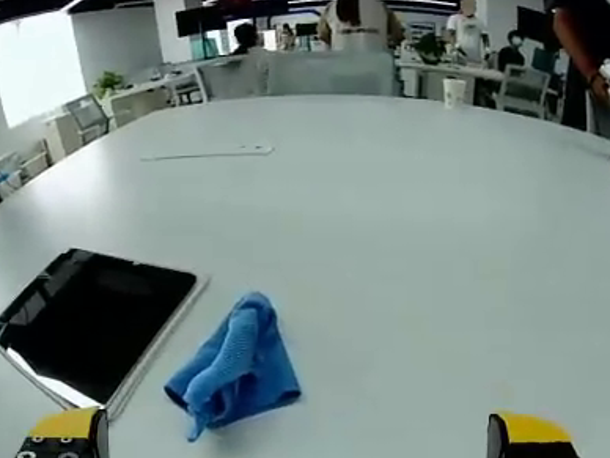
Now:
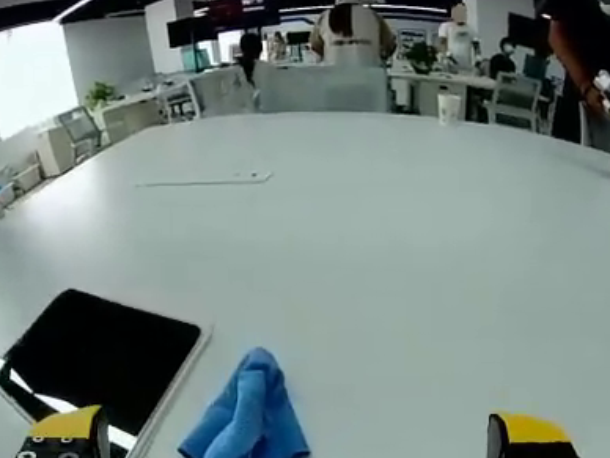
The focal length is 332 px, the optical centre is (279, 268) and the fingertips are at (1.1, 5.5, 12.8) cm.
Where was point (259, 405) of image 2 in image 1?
[250, 343]
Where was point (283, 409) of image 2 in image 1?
[276, 349]
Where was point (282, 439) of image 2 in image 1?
[272, 379]
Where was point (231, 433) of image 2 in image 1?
[217, 363]
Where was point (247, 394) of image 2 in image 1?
[238, 329]
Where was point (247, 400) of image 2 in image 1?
[237, 335]
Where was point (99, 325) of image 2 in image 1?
[98, 278]
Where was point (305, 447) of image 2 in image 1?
[296, 387]
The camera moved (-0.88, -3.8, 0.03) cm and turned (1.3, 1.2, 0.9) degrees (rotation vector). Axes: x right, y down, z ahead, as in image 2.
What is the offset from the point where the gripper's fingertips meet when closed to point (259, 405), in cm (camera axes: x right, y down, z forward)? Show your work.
Match in image 1: (250, 343)
Lens distortion: too large to triangulate
Estimated depth ≈ 19.8 cm
Right of the camera ≈ -1.3 cm
Down from the camera ≈ 8.8 cm
From the fingertips = (right, down, depth) − fingertips = (-1.3, 8.8, 19.8) − (1.1, 5.5, 12.8) = (-2.4, 3.3, 7.0) cm
Is that point where the fingertips would close? no
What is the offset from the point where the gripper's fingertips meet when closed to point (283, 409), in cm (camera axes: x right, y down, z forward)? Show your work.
Match in image 1: (276, 349)
Lens distortion: too large to triangulate
Estimated depth ≈ 21.5 cm
Right of the camera ≈ 0.3 cm
Down from the camera ≈ 9.8 cm
From the fingertips = (right, down, depth) − fingertips = (0.3, 9.8, 21.5) − (1.1, 5.5, 12.8) = (-0.8, 4.3, 8.7) cm
Is that point where the fingertips would close? no
